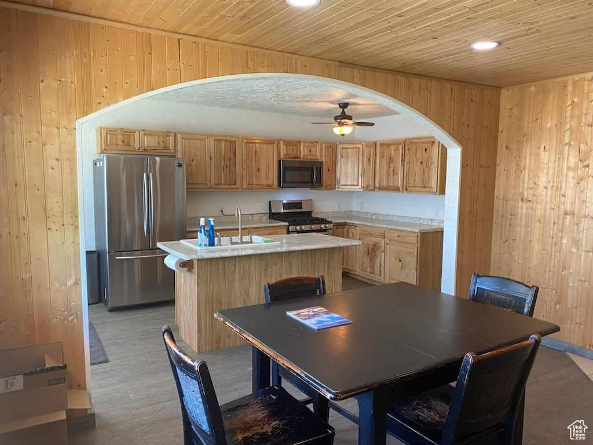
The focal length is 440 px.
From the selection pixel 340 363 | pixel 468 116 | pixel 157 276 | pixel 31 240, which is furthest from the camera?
pixel 157 276

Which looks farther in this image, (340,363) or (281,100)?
(281,100)

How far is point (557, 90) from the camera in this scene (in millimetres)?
4133

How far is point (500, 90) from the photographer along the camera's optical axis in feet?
15.1

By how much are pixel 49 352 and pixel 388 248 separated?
4446mm

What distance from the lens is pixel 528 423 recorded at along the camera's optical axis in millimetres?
2857

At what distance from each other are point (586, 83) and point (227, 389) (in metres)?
3.98

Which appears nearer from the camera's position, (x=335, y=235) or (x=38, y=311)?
(x=38, y=311)

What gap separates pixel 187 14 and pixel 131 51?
47cm

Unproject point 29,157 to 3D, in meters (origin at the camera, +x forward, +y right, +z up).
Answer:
(2.56, -1.54, 0.38)

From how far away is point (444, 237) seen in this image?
4.59 m

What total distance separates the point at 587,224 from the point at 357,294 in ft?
8.28

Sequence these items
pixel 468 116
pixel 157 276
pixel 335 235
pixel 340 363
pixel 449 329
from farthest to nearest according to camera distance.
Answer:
1. pixel 335 235
2. pixel 157 276
3. pixel 468 116
4. pixel 449 329
5. pixel 340 363

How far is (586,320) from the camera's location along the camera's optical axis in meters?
3.98

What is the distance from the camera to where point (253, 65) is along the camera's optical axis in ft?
10.6

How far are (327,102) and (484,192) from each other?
229 centimetres

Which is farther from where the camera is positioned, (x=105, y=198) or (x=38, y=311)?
(x=105, y=198)

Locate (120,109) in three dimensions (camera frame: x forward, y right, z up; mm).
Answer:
(5473, -2163, 1386)

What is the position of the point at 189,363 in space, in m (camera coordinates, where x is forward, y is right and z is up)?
(1.58, -0.38, -0.50)

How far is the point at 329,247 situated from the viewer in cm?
435

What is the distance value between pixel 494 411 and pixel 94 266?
4683mm

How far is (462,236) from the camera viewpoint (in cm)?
449

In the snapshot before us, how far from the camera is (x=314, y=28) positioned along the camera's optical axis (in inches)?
110
